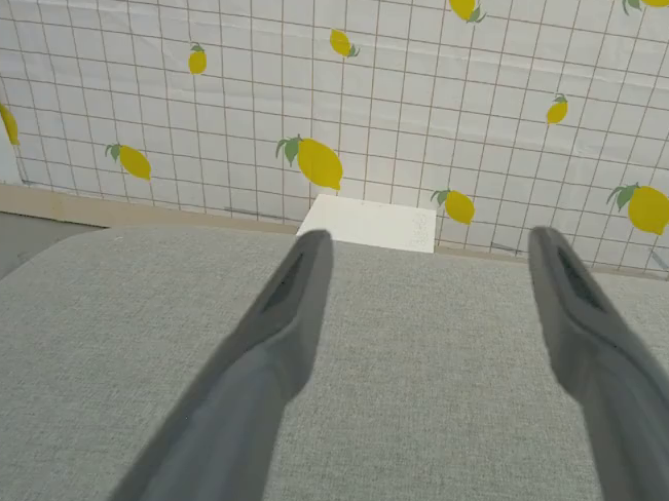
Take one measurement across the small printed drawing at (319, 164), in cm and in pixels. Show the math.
Physical span ~ 11.8 cm
Edges: (288, 139), (339, 180)
Span in pixels = sqrt((339 - 288)**2 + (180 - 139)**2) = 65 px
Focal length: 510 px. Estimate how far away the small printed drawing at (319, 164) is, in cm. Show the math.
Distance from the camera = focal length * physical span / span in pixels = 510 * 11.8 / 65 = 92.6 cm
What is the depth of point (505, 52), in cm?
80.9
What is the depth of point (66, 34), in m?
0.84
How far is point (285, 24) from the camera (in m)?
0.81
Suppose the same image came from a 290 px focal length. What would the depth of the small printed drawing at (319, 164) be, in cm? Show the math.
Distance from the camera = focal length * physical span / span in pixels = 290 * 11.8 / 65 = 52.6 cm
